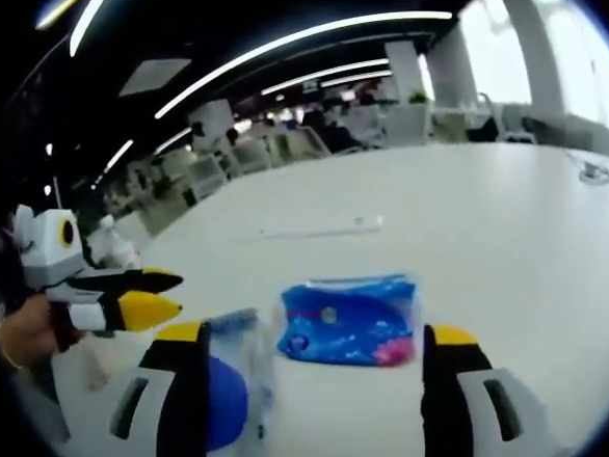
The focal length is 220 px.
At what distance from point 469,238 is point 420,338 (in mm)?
173

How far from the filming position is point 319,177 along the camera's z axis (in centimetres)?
67.3

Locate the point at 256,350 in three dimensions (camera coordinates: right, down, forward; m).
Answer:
(-0.048, 0.118, 0.187)

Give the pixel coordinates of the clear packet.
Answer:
(224, 385)

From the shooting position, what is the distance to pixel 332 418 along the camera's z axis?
0.125m

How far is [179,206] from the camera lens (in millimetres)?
4478

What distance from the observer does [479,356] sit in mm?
58

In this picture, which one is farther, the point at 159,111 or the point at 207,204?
the point at 159,111

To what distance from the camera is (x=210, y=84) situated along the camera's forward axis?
4133mm

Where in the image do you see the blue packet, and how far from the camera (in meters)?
[350,319], 0.194 meters

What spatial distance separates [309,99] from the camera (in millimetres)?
2876

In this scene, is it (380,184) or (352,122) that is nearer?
(380,184)

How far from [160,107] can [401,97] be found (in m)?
5.601

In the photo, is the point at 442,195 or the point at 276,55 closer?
the point at 442,195

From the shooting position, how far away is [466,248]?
0.769ft

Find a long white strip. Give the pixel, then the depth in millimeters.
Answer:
(317, 225), 405 millimeters

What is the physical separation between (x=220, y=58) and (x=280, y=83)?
1946 millimetres

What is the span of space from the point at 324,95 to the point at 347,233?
319.9cm

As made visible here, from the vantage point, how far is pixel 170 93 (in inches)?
131.46

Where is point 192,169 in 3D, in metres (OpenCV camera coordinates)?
(-1.565, -0.818, 2.727)
